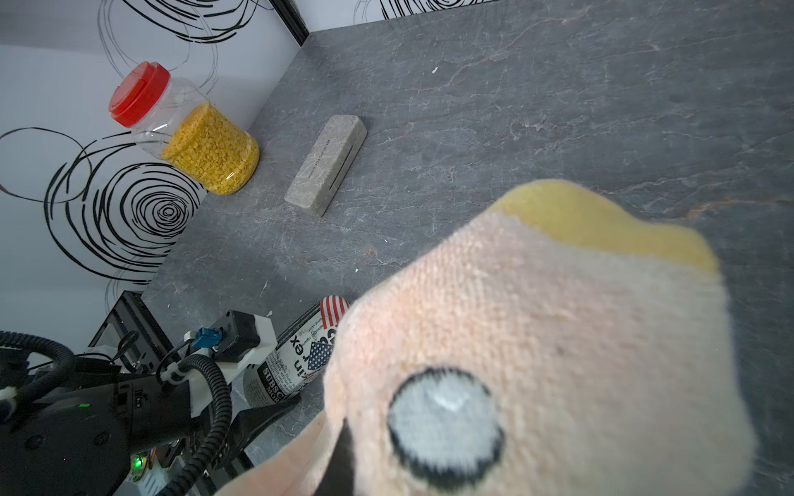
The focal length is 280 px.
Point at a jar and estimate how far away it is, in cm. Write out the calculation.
Pixel: (178, 126)
Edge pixels: (163, 159), (208, 99)
Apparent size = √((208 − 163)² + (159 − 99)²) = 75 px
True size ≈ 12.4 cm
Distance = focal length × true size / apparent size = 280 × 12.4 / 75 = 46.3 cm
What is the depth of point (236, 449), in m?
0.266
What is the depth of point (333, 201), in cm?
43.6
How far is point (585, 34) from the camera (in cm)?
34.8
